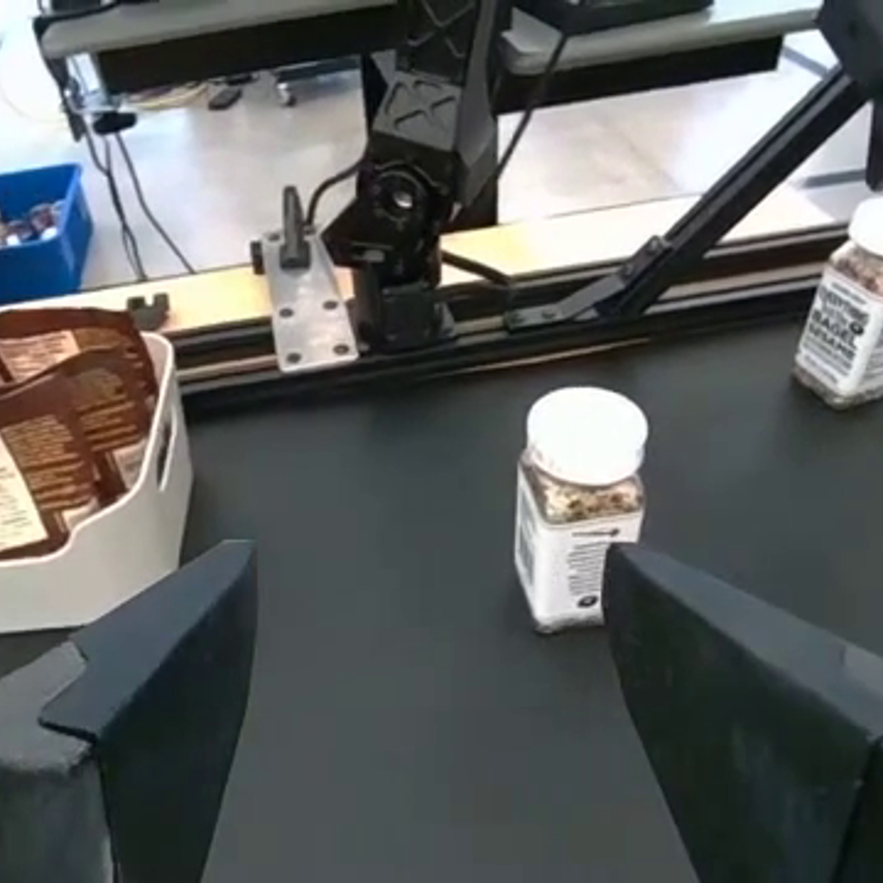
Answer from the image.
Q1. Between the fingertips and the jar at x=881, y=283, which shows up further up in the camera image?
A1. the jar at x=881, y=283

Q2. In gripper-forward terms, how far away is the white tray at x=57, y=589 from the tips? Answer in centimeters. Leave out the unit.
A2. 22.1

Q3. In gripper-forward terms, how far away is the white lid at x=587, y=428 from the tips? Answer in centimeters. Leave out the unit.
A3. 19.4

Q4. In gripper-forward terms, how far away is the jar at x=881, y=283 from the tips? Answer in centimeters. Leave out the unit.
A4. 30.9

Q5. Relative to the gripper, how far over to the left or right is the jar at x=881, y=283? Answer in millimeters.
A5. right: 252

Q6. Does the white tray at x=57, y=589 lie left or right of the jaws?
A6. left

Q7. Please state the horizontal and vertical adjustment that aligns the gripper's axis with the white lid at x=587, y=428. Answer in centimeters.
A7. right: 7.6; down: 4.1

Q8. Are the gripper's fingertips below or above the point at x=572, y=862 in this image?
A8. above

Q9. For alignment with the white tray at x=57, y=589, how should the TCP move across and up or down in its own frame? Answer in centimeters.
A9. left: 15.0; down: 12.8

